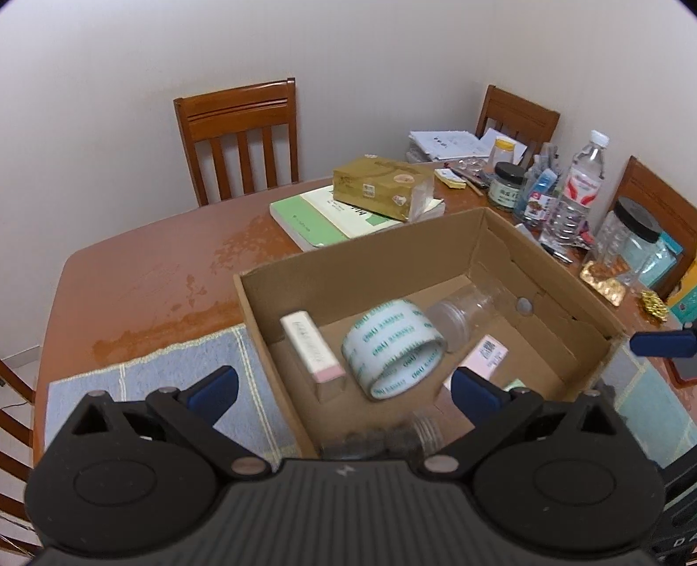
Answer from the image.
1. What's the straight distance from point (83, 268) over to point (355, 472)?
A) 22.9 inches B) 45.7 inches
A
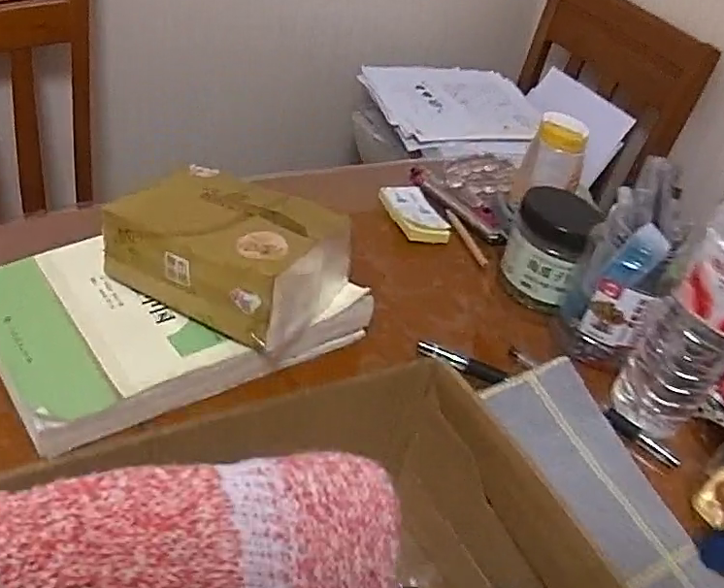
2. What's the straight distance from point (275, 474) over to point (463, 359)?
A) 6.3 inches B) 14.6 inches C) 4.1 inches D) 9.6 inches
B
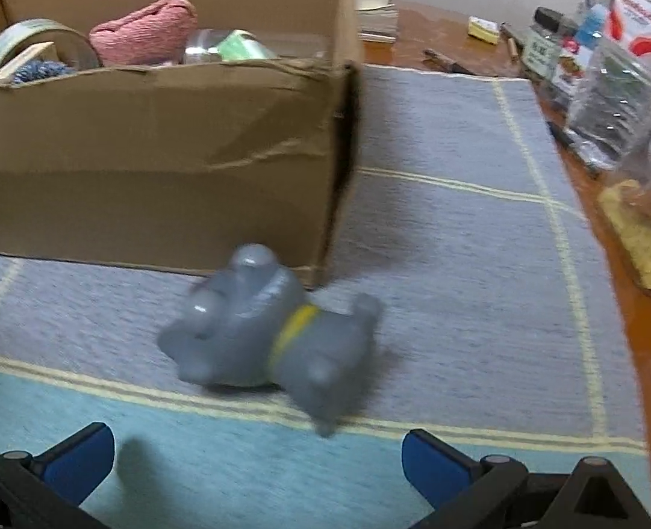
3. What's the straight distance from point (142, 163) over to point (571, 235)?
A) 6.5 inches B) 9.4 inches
B
